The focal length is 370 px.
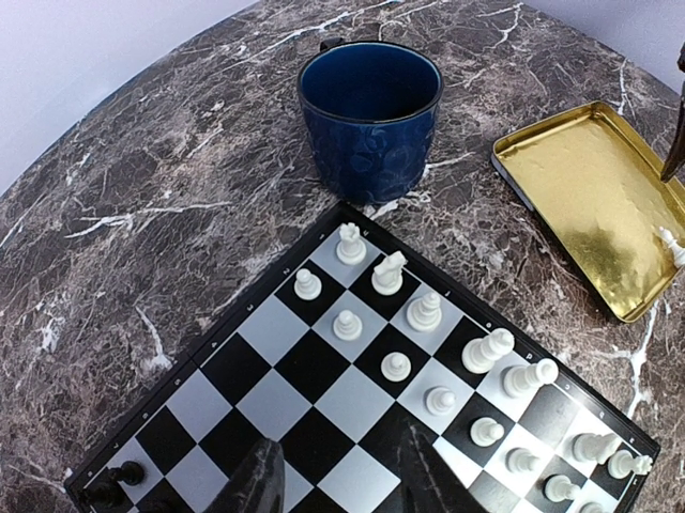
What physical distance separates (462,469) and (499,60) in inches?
15.32

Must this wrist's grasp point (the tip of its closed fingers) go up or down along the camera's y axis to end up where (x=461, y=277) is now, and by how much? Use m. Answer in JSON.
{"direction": "up", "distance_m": 0.041}

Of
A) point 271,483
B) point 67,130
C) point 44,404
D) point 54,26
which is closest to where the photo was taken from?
point 271,483

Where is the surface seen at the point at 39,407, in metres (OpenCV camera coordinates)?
(-0.233, 0.119, 0.209)

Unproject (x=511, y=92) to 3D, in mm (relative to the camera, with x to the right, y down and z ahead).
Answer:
(176, -164, 310)

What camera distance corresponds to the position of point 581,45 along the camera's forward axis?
355 mm

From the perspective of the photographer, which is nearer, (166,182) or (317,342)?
(317,342)

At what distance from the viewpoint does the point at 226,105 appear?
329 millimetres

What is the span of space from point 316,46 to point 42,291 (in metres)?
0.374

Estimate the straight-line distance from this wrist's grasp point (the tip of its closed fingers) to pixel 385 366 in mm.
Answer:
101

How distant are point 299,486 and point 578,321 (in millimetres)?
204

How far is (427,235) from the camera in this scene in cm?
24.7

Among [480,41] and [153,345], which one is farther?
[480,41]

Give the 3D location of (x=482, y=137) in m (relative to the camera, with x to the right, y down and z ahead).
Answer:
(0.127, -0.103, 0.284)

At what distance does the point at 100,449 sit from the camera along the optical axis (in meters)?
0.182

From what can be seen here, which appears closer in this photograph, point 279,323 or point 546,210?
point 279,323

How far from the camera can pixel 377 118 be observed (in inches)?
10.91

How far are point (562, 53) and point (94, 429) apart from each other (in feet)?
1.974

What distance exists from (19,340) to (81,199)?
147mm

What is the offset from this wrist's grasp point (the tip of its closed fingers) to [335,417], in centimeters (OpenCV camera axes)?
(-0.1, 3.1, 9.2)

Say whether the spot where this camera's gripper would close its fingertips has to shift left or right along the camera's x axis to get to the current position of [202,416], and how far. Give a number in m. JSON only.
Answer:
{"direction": "left", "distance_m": 0.078}

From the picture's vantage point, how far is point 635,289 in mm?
210

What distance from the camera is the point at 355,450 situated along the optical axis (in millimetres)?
175

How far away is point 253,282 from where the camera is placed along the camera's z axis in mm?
243

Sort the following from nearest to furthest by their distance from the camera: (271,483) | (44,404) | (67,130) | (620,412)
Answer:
(271,483), (620,412), (44,404), (67,130)

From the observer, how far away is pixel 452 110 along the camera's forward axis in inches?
11.86

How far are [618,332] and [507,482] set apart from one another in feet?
0.437
